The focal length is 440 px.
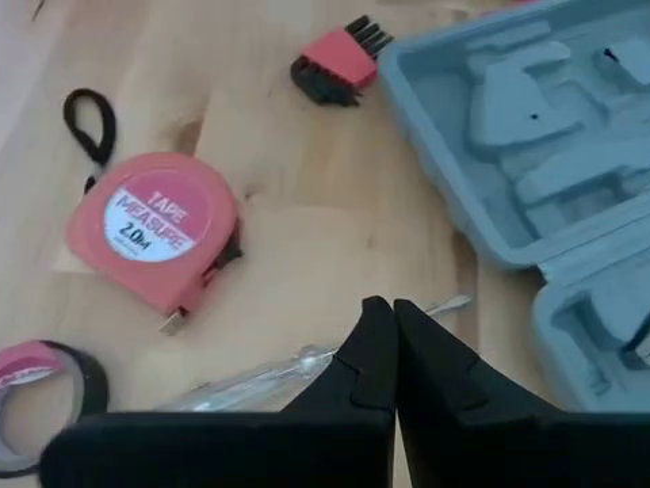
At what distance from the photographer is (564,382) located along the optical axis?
0.153m

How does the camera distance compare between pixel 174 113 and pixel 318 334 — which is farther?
pixel 174 113

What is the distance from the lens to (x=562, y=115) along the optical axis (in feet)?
0.655

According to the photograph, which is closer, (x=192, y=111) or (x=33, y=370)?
(x=33, y=370)

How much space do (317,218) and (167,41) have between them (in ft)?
0.434

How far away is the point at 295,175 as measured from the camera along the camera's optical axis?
203 mm

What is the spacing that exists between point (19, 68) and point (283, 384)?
20.7 cm

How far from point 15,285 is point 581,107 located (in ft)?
0.868

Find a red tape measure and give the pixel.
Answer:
(153,246)

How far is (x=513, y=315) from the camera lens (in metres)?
0.176

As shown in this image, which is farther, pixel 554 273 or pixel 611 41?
pixel 611 41

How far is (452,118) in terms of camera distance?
0.207 metres

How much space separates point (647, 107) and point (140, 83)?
0.838ft

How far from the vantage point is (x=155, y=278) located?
0.163 meters

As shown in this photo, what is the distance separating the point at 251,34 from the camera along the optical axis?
24.0 cm

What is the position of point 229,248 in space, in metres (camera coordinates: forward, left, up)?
(0.175, 0.037, -0.002)

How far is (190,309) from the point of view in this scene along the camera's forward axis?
17.2 cm

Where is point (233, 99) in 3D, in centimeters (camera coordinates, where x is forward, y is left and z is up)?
(22.1, 4.5, 7.1)
